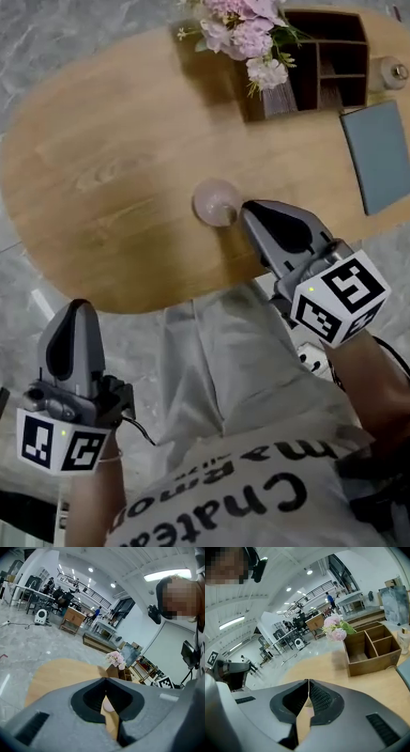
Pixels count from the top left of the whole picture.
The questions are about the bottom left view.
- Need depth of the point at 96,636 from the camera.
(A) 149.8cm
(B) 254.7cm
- (B) 254.7cm
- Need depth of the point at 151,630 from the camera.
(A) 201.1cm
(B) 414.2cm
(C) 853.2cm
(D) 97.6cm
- (A) 201.1cm
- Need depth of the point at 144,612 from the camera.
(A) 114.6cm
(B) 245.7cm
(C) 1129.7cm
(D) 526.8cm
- (B) 245.7cm
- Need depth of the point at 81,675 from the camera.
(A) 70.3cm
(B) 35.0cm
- (B) 35.0cm
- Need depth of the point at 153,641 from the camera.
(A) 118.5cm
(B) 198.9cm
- (B) 198.9cm
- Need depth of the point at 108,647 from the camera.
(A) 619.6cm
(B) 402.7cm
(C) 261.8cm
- (C) 261.8cm
